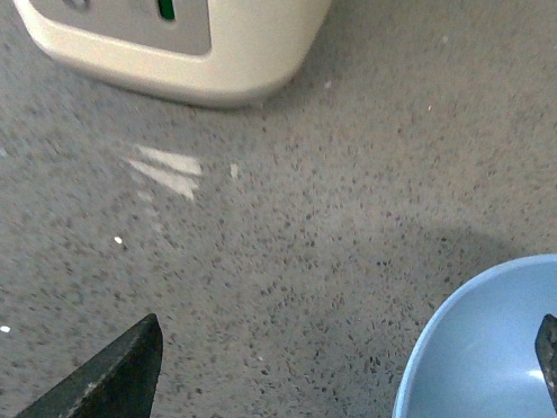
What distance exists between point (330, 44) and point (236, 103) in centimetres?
9.7

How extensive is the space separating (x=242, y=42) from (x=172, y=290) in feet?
0.357

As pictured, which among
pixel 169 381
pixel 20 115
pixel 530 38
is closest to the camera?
pixel 169 381

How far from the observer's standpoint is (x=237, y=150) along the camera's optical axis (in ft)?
0.768

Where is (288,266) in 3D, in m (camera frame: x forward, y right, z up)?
(0.197, 0.005, -0.025)

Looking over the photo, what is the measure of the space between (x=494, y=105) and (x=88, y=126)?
9.10 inches

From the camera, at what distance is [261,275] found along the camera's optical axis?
0.637ft

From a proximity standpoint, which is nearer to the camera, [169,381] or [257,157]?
[169,381]

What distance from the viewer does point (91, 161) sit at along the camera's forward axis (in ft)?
0.735

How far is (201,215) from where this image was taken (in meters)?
0.210

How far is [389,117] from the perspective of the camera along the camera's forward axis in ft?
0.838

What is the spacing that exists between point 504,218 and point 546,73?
13.4cm

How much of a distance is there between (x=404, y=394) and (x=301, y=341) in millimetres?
70

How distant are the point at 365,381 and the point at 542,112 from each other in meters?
0.205

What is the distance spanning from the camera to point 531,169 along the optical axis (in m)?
0.239

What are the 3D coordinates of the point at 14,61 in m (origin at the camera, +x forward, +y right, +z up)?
(0.262, -0.147, 0.082)

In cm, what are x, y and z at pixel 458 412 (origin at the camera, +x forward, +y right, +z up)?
(15.6, 6.6, -7.4)

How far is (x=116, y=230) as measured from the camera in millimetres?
203

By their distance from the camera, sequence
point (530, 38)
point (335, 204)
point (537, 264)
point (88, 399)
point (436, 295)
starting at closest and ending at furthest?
point (88, 399), point (537, 264), point (436, 295), point (335, 204), point (530, 38)

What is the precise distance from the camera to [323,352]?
0.578 ft

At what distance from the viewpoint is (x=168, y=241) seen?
20.1 centimetres

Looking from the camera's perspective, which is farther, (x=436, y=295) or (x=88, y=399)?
(x=436, y=295)

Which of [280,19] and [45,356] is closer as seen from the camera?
[45,356]
